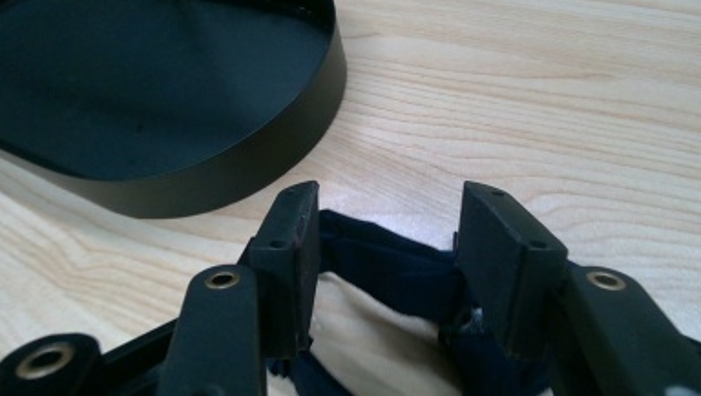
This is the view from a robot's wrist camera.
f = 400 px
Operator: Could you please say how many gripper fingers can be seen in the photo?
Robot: There are two gripper fingers in view.
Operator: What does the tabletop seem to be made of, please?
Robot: Light wood or wood-effect laminate
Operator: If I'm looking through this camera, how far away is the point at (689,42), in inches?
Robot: 6.9 in
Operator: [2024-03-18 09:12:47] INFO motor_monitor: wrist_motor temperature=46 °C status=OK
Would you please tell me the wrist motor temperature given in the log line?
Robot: 46 °C
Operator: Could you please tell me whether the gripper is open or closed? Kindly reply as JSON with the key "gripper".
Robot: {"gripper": "open"}
